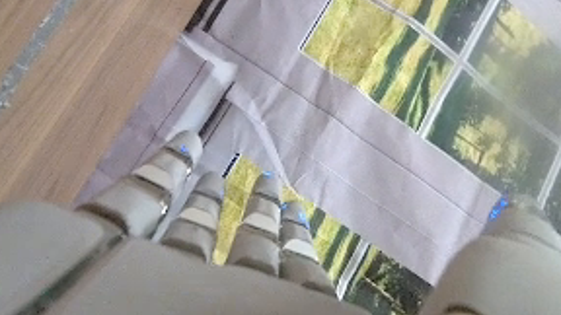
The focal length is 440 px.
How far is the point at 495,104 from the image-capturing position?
1.935ft

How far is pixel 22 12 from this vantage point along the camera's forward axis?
259 millimetres

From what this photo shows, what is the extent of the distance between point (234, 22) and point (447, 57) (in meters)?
0.29

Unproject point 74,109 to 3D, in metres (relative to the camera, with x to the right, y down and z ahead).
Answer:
(-0.176, -0.038, 0.399)

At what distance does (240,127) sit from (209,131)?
0.124ft

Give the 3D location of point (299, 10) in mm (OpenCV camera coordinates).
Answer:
(28, -180, 580)

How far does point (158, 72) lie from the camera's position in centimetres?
55.4

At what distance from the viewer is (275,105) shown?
556 mm

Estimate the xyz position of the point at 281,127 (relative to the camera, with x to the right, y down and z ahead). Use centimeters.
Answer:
(0.4, -3.5, 55.2)

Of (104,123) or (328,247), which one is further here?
(328,247)

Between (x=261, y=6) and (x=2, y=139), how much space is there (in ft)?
1.16

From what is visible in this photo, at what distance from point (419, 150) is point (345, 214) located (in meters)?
0.13

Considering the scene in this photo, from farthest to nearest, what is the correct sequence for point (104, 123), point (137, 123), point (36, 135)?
1. point (137, 123)
2. point (104, 123)
3. point (36, 135)

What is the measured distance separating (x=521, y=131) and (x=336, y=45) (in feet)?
0.94

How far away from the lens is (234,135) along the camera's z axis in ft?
1.79

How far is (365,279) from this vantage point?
1.798ft

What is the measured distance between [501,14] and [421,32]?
12.8 centimetres

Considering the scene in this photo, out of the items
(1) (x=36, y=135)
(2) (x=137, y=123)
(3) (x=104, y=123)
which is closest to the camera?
(1) (x=36, y=135)

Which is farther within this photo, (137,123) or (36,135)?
(137,123)

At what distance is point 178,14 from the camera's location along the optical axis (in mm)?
506

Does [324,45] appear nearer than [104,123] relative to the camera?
No

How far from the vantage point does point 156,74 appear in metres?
0.55

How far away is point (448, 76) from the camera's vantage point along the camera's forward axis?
58.2 cm
